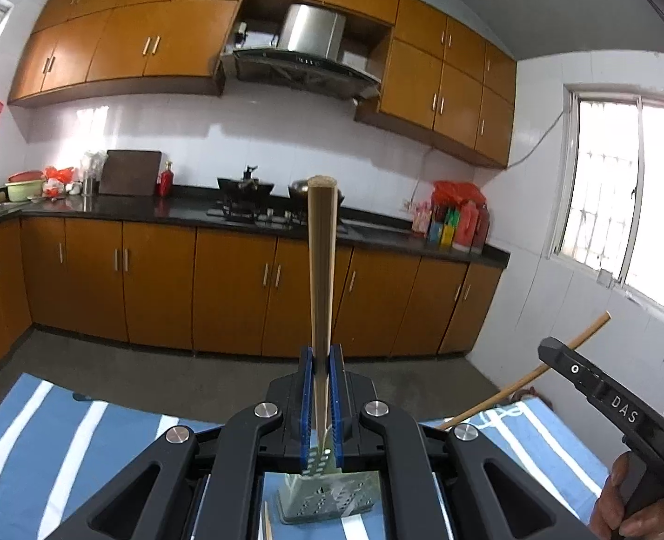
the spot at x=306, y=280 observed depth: 142.1 centimeters
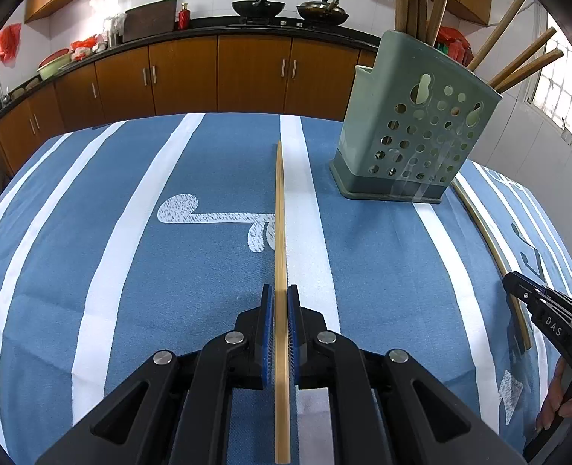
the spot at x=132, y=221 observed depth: 15.1 centimeters
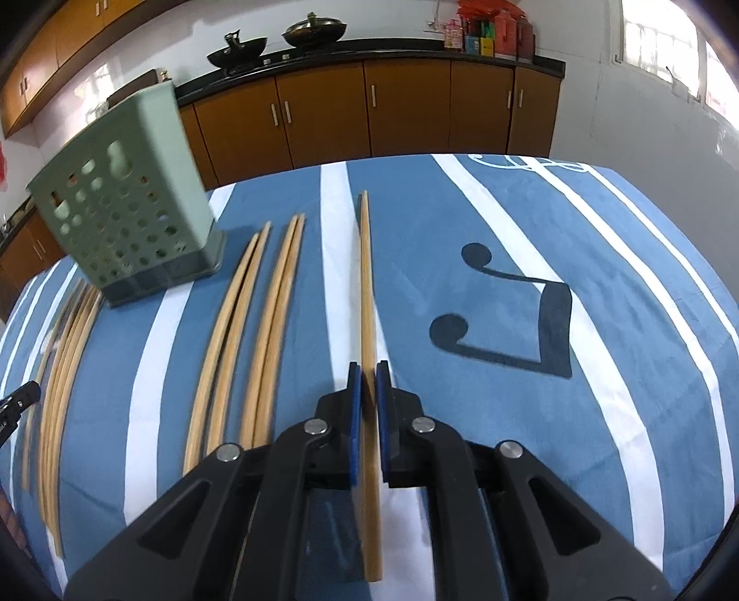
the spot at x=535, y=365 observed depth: 12.7 centimeters
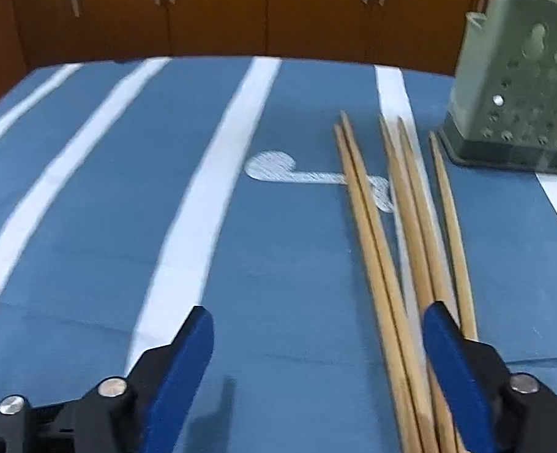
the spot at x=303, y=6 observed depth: 118.8 centimeters
